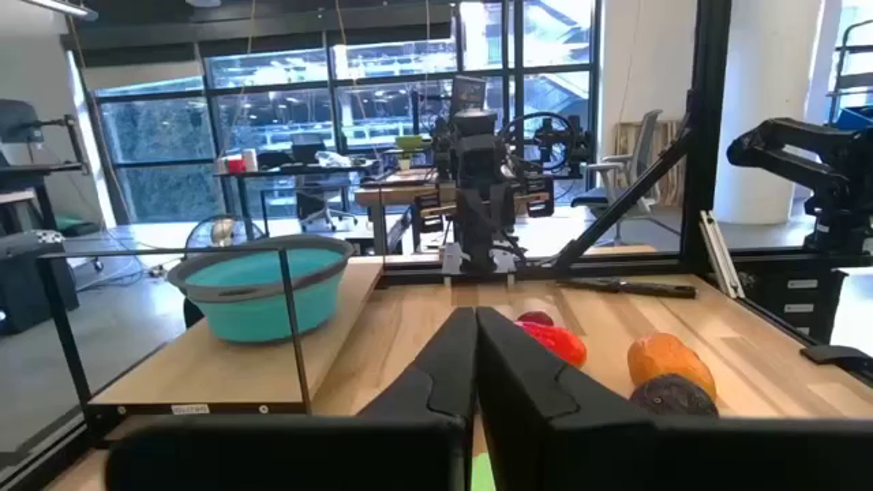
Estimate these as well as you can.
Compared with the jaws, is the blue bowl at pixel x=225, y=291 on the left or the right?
left
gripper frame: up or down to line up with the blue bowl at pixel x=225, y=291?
down
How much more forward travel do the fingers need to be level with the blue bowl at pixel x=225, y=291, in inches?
about 10.6 inches
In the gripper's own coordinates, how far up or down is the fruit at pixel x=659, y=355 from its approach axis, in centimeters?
17.3 centimeters down
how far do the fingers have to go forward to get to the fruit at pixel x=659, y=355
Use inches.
about 9.8 inches
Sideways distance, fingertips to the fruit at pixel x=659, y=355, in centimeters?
19.1 centimeters right
